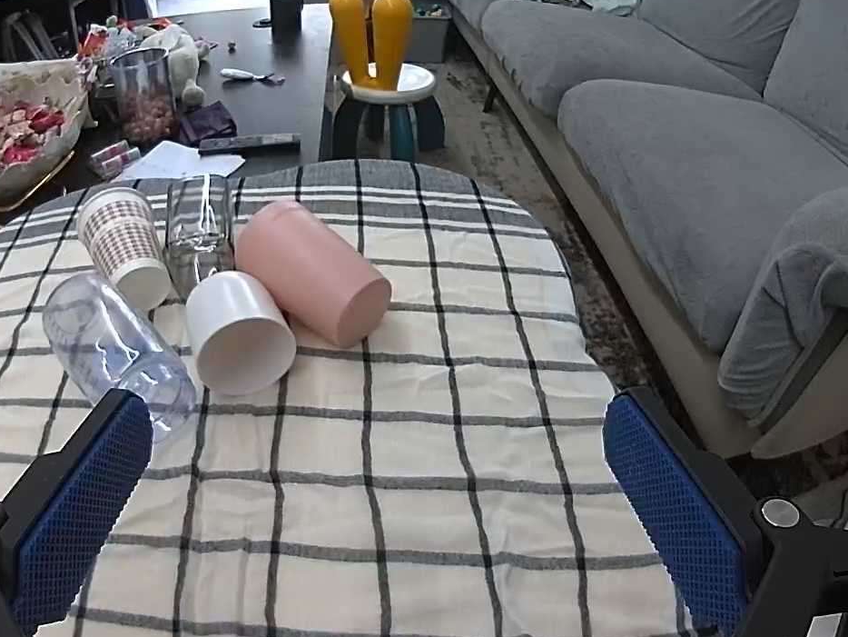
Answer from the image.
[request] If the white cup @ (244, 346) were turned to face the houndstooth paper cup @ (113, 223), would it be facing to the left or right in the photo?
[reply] Left
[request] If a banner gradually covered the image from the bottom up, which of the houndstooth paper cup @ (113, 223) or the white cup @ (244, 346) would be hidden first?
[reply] The white cup
